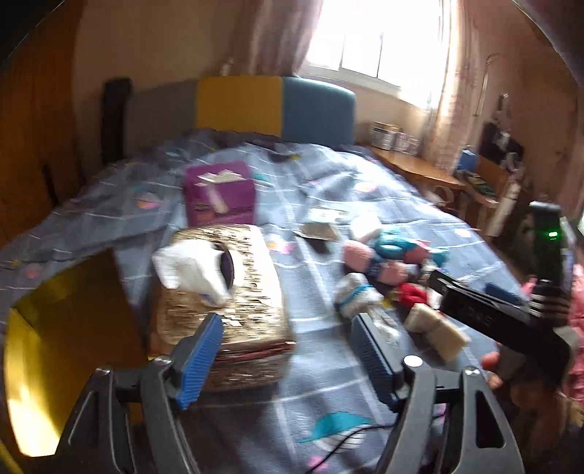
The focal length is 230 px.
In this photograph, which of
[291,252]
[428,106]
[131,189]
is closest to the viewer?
[291,252]

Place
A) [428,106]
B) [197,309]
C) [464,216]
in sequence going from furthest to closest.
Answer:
[464,216] → [428,106] → [197,309]

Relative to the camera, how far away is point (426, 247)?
356mm

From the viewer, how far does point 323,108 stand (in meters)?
0.89

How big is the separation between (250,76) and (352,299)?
103.0cm

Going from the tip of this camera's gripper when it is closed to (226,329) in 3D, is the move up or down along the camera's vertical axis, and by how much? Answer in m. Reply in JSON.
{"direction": "down", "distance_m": 0.022}

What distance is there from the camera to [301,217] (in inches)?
19.28

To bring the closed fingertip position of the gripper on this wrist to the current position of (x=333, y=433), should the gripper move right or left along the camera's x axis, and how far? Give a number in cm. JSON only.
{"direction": "right", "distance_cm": 5.0}

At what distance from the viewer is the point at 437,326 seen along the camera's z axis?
26.0cm

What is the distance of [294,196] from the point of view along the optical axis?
0.59m

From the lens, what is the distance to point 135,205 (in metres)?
0.46

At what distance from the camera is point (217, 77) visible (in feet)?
2.43

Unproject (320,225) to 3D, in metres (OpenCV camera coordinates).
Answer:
(0.064, -0.055, 0.426)

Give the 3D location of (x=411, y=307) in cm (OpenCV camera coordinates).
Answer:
(19.4, 8.2, 30.3)

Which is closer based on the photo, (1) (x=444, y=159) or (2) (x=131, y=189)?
(2) (x=131, y=189)

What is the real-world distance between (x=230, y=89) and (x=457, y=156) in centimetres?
164.0

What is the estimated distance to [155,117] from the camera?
0.75 meters

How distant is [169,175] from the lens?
519 millimetres

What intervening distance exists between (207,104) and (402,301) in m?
1.02

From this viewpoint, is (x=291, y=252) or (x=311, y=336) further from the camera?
(x=291, y=252)

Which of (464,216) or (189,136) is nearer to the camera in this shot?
(189,136)

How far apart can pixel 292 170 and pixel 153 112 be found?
2.358 ft

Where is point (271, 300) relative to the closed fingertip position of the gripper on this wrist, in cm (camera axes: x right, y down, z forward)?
(-1.3, 0.4, 5.5)

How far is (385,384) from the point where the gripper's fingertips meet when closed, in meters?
0.07

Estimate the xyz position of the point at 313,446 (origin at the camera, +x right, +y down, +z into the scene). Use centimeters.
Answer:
(2.8, 19.7, 16.6)

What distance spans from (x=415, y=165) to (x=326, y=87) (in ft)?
2.27

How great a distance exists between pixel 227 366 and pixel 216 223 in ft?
0.69
